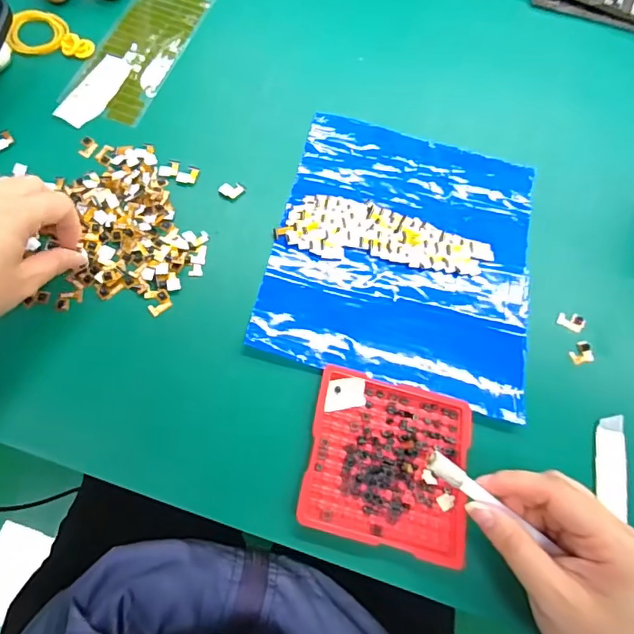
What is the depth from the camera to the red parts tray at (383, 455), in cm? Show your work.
Edge pixels: (301, 480), (466, 526)
Physical size parallel to the image plane ≈ 10.9 cm
Size in pixels = √((466 - 301)² + (526 - 480)²) = 171 px
Focal length ≈ 500 px
Distance = focal length · physical size / size in pixels = 500 · 10.9 / 171 = 31.9 cm
